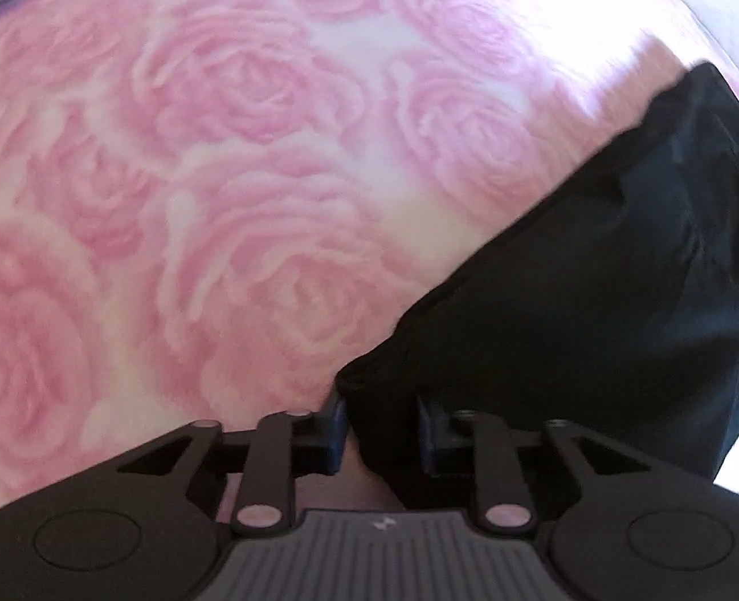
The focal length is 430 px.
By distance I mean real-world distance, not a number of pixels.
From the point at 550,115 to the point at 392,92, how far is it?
120mm

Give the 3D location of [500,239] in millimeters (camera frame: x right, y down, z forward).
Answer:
(62, -29, 195)

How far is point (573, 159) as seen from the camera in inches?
9.74

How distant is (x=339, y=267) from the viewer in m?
0.174

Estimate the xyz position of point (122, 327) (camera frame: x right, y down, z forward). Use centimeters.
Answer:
(-9.1, 1.0, 13.8)

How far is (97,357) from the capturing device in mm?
131

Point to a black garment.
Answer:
(609, 292)

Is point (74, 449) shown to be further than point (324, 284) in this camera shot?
No

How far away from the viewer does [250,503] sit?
65 mm

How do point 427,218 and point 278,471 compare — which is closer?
point 278,471

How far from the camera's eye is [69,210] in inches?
5.46

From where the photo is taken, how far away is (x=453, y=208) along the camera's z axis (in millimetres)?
201

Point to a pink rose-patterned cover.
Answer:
[193,183]

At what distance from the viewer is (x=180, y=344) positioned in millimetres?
144

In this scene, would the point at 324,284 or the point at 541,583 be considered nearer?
the point at 541,583

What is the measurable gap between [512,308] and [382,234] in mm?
65

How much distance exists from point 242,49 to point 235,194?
0.288 ft

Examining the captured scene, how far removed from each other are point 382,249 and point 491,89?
0.144 meters

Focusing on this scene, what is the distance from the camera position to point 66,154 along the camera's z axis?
14.2cm
